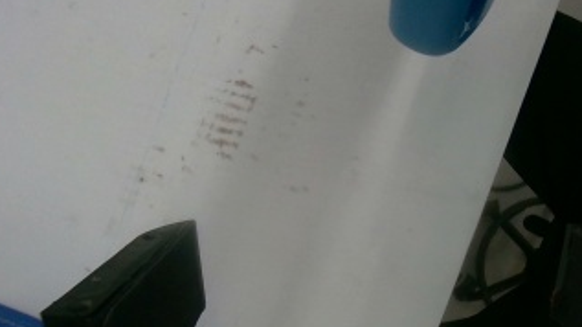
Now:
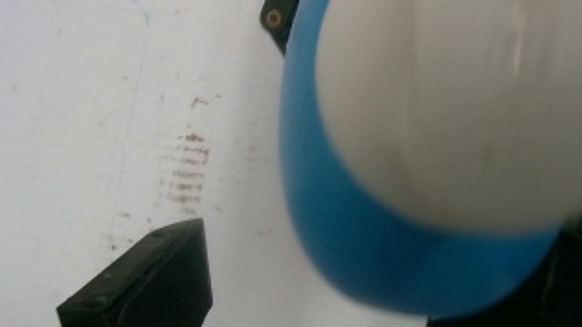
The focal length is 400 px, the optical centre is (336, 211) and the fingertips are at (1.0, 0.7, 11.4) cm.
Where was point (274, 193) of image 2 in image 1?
[317, 152]
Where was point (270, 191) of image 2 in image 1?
[311, 149]
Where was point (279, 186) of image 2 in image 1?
[321, 145]
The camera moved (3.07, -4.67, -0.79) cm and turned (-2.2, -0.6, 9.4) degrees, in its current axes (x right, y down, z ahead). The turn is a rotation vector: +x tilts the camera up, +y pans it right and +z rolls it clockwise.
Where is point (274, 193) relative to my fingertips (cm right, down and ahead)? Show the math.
Same point in image 1: (317, 152)
Lens distortion: small
With the camera's turn undone = (317, 152) rotated by (2.2, 0.6, -9.4) degrees = (310, 140)
Shift in y = 140 - 193 = -53 px
Pixels from centre = 140 - 211 = -71 px
Depth = (focal length * move down - pixels from centre * move ahead) / shift = (400 * (-4.67) - (-71) * (-0.79)) / (-53) = (-1868 - 56.09) / (-53) = -1924.09 / (-53) = 36.3 cm
Right of the camera = (x - centre x) * depth / focal length = (274 - 336) * 36.3 / 400 = -5.6 cm
Down from the camera = (y - centre y) * depth / focal length = (193 - 211) * 36.3 / 400 = -1.6 cm
From the fingertips = (right, down, depth) - fingertips = (-5.6, -1.6, 36.3) - (1.0, 0.7, 11.4) = (-6.6, -2.3, 24.9) cm
Would the fingertips close on that exact spot? no
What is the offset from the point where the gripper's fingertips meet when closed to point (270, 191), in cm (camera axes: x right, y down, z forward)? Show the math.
Same point in image 1: (311, 149)
Lens distortion: small
With the camera's turn undone = (311, 149) rotated by (2.2, 0.6, -9.4) degrees = (304, 138)
Shift in y = 138 - 191 = -53 px
Pixels from centre = 138 - 211 = -73 px
Depth = (focal length * move down - pixels from centre * move ahead) / shift = (400 * (-4.67) - (-73) * (-0.79)) / (-53) = (-1868 - 57.67) / (-53) = -1925.67 / (-53) = 36.3 cm
Right of the camera = (x - centre x) * depth / focal length = (270 - 336) * 36.3 / 400 = -6.0 cm
Down from the camera = (y - centre y) * depth / focal length = (191 - 211) * 36.3 / 400 = -1.8 cm
From the fingertips = (right, down, depth) - fingertips = (-6.0, -1.8, 36.3) - (1.0, 0.7, 11.4) = (-7.0, -2.5, 24.9) cm
Would the fingertips close on that exact spot? no
